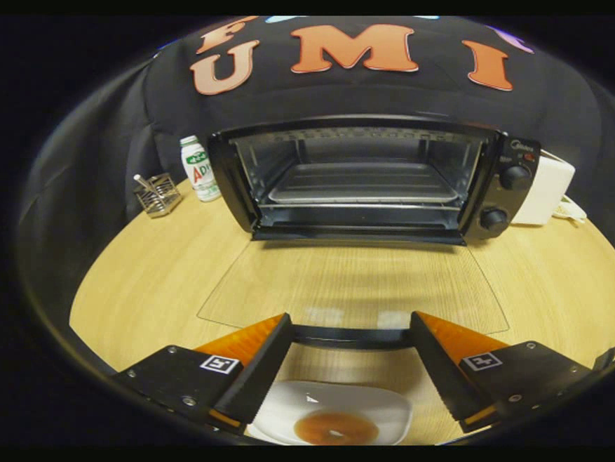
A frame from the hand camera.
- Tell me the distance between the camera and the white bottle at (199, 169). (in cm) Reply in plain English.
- Around 47.9 centimetres.
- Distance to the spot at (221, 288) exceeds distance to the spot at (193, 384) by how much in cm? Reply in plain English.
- The spot at (221, 288) is farther by 21.8 centimetres.
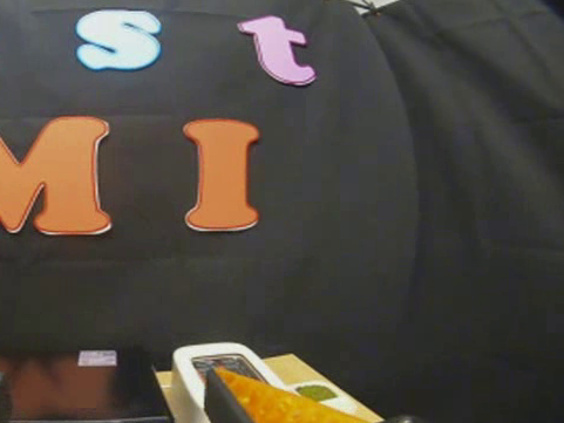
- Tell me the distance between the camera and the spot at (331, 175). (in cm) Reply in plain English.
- Around 108.6 centimetres.
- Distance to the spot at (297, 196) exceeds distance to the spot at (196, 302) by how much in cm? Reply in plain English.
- The spot at (297, 196) is farther by 14.0 centimetres.
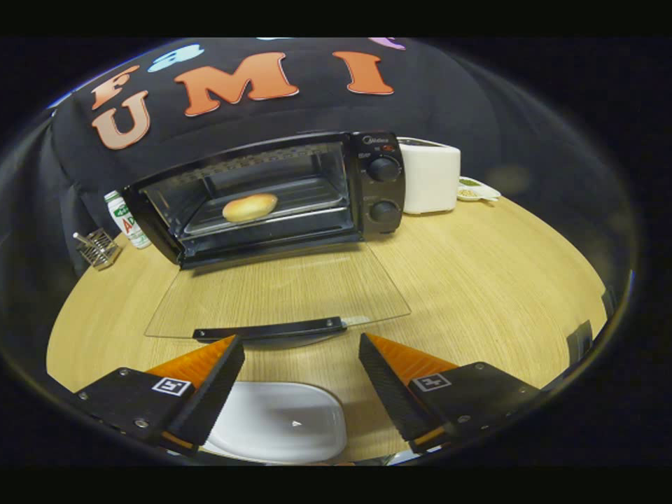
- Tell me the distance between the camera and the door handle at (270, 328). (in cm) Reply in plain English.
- Around 18.7 centimetres.
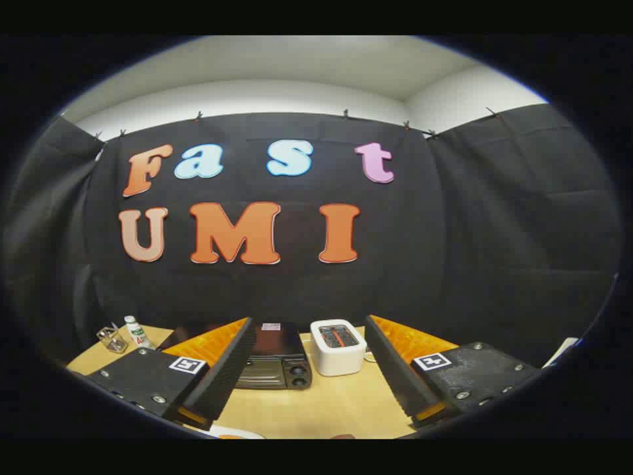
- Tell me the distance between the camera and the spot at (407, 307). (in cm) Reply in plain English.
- Around 104.3 centimetres.
